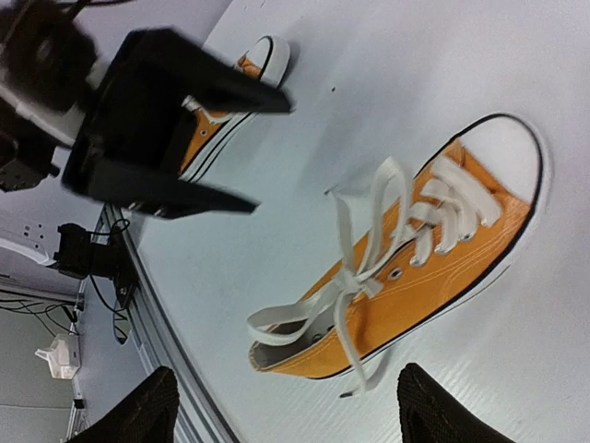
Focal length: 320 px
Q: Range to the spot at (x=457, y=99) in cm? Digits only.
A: 22.4
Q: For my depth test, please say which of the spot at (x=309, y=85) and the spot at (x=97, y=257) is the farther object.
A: spot at (x=97, y=257)
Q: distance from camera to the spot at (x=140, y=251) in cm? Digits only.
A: 54.0
